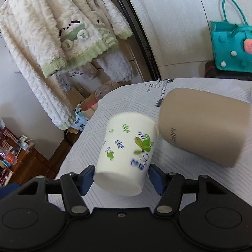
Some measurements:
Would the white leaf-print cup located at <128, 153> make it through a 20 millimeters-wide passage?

No.

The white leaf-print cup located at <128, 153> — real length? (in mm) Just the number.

81

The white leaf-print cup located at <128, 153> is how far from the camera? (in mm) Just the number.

120

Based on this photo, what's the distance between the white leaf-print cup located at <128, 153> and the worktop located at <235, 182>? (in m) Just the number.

0.13

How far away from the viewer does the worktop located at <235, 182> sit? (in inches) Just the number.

5

